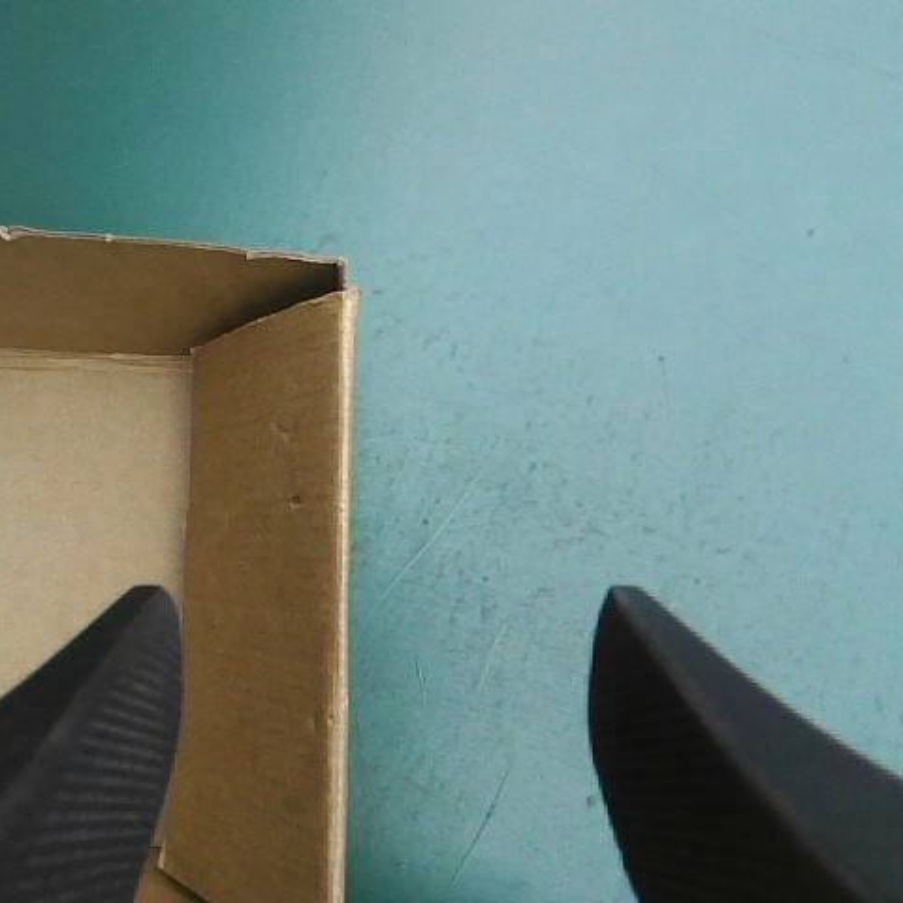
With 10 cm more along my pointing direction, would I still be short of the thin pale scratch located at [490, 817]? -> yes
How far must the end effector travel sideways and vertically to aim directly at the thin pale scratch located at [490, 817]? -> To line the gripper up with the thin pale scratch located at [490, 817], it should move 4.1 cm right and 18.3 cm down.
